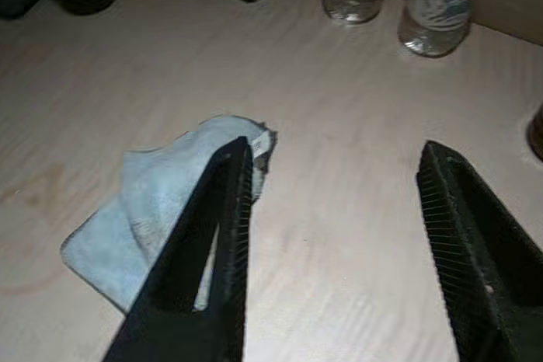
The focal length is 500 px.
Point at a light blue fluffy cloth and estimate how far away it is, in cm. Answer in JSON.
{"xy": [113, 247], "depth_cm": 40.2}
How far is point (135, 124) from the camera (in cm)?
46.7
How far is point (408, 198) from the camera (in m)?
0.437
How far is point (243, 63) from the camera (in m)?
0.506
